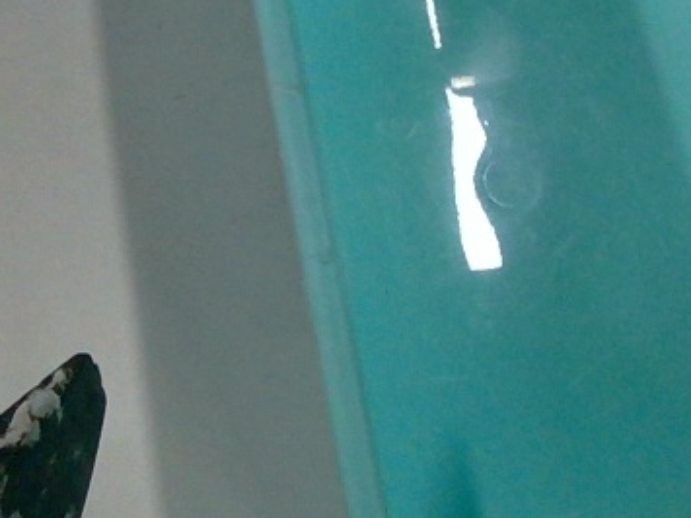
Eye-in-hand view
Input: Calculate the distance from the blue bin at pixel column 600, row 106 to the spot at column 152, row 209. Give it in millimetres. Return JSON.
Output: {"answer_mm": 118}
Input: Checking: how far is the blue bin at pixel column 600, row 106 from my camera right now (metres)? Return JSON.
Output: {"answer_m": 0.204}
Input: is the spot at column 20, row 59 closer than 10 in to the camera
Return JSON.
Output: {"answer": true}
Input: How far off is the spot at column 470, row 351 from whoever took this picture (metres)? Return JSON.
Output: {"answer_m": 0.195}
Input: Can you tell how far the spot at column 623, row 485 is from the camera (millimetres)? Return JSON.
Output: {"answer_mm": 188}
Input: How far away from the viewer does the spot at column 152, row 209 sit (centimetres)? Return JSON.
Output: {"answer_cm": 19.3}
